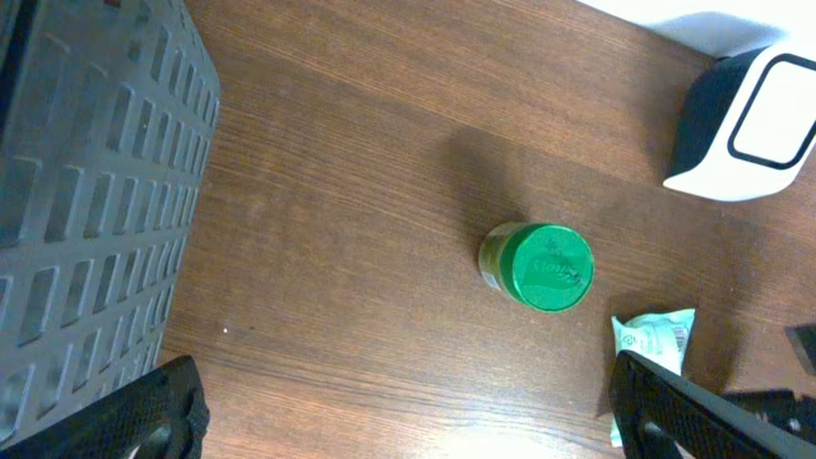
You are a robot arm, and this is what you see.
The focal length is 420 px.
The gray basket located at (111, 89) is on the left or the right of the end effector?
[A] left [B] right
[A] left
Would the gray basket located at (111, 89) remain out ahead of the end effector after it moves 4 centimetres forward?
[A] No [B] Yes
[B] Yes
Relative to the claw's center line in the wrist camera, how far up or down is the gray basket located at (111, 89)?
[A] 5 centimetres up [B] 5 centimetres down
[A] 5 centimetres up
